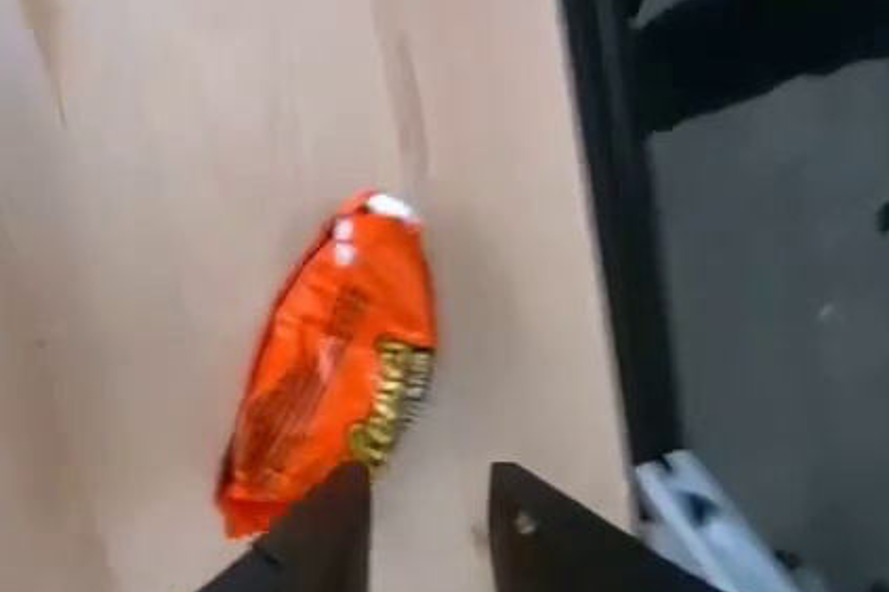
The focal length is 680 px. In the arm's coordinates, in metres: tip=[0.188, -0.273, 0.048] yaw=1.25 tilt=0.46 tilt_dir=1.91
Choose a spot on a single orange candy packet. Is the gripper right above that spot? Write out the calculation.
Single orange candy packet: pixel (335, 364)
Going straight down, the gripper lands at: (333, 444)
Gap right in the picture ≈ -0.006 m
Gap up in the picture ≈ 0.020 m
Picture right, in the arm's axes = (cos(yaw), sin(yaw)) = (cos(1.25), sin(1.25)) = (0.315, 0.949)
Picture up, in the arm's axes = (-sin(yaw), cos(yaw)) = (-0.949, 0.315)
Move = gap right × picture right + gap up × picture up = -0.006 × (0.315, 0.949) + 0.020 × (-0.949, 0.315) = (-0.021, 0.001) m
Goal = tip + move = (0.188, -0.273) + (-0.021, 0.001) = (0.167, -0.272) m
Distance to move = √((-0.021)² + 0.001²) = 0.021 m
Lined up (within 0.02 m)? 0.021 ≥ 0.02, so no
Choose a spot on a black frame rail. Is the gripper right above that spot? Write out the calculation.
Black frame rail: pixel (608, 227)
Going straight down, the gripper lands at: (333, 444)
Gap right in the picture ≈ 0.077 m
Gap up in the picture ≈ 0.054 m
Picture right, in the arm's axes = (cos(yaw), sin(yaw)) = (cos(1.25), sin(1.25)) = (0.315, 0.949)
Picture up, in the arm's axes = (-sin(yaw), cos(yaw)) = (-0.949, 0.315)
Move = gap right × picture right + gap up × picture up = 0.077 × (0.315, 0.949) + 0.054 × (-0.949, 0.315) = (-0.027, 0.090) m
Goal = tip + move = (0.188, -0.273) + (-0.027, 0.090) = (0.161, -0.183) m
Distance to move = √((-0.027)² + 0.090²) = 0.094 m
Lined up (within 0.02 m)? 0.094 ≥ 0.02, so no
